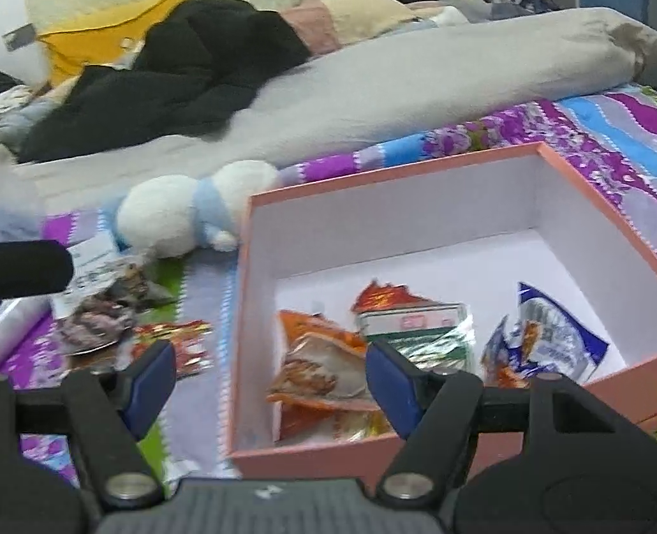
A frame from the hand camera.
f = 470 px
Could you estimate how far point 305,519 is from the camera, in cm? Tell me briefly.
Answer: The camera sees point 305,519 at a depth of 5.2 cm.
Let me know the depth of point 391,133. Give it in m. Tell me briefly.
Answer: From the lens, point 391,133 is about 0.705 m away.
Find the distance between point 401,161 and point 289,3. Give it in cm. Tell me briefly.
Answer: Measured point to point, point 401,161 and point 289,3 are 142.2 cm apart.
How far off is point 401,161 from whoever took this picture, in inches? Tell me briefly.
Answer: The range from the camera to point 401,161 is 25.9 in.
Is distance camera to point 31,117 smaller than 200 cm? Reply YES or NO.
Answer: YES
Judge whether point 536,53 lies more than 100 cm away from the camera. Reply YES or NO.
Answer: NO
